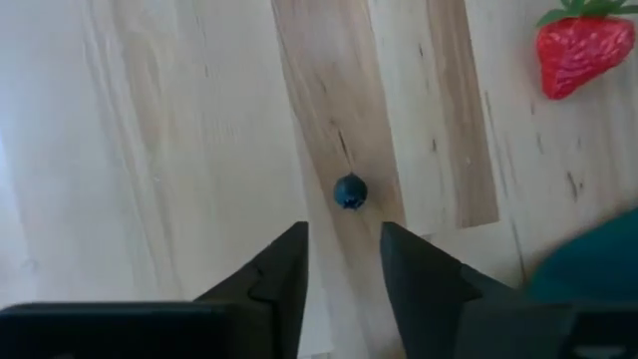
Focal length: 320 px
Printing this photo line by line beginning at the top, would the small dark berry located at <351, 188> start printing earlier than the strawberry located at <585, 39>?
no
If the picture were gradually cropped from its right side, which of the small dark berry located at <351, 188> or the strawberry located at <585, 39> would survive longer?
the small dark berry
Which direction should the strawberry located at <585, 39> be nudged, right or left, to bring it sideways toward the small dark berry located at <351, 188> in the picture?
left
